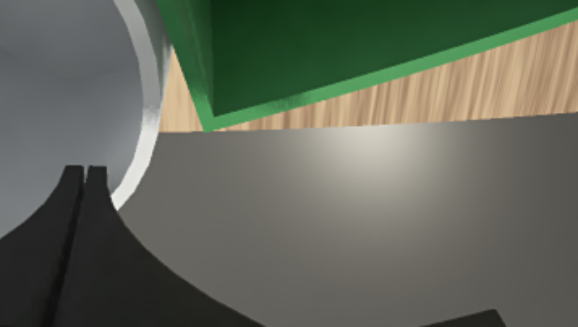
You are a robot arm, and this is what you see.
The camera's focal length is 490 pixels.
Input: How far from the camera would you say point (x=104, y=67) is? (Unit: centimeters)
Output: 16.7cm
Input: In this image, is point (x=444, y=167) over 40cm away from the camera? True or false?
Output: false
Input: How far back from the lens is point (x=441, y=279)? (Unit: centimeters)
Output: 26.9cm
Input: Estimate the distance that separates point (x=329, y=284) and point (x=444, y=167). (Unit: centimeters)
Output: 8.4cm
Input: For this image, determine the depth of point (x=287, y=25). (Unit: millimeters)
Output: 119mm
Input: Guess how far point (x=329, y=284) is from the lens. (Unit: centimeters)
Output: 25.6cm
